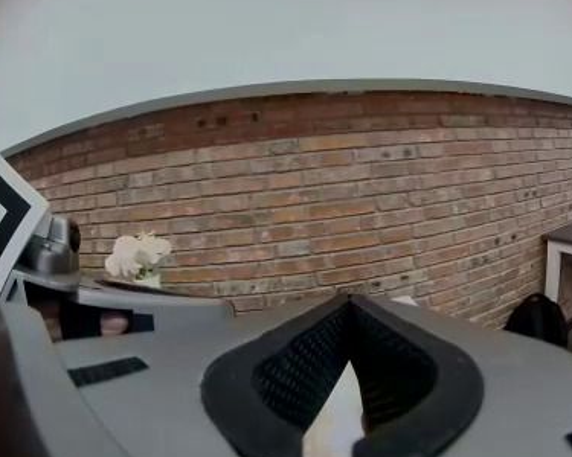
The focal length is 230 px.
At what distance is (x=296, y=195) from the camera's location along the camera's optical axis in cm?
78.4

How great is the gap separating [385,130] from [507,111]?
630mm

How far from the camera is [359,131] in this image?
2.378 feet

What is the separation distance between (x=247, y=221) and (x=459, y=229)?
2.625 feet

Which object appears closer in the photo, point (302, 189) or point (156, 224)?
point (302, 189)

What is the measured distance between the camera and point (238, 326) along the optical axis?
8.7 cm

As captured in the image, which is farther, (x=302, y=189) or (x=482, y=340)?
(x=302, y=189)

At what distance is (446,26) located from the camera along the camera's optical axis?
0.49 meters

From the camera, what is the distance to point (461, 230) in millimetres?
739

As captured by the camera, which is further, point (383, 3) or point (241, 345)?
point (383, 3)

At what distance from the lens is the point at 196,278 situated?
87.0 cm

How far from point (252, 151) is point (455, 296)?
3.191 ft

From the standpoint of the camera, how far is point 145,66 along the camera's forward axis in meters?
0.63

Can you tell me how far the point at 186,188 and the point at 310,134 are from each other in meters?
0.47

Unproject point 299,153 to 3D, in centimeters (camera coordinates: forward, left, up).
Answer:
(76.1, -4.0, 25.4)

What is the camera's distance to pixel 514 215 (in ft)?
2.29

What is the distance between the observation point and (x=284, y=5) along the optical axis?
0.55 metres

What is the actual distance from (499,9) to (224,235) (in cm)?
147.7

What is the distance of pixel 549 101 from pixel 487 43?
60.1cm

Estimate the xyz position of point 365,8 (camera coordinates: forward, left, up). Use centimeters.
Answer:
(51.8, -21.9, 72.4)

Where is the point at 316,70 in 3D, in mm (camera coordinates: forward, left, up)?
(580, -69, 462)
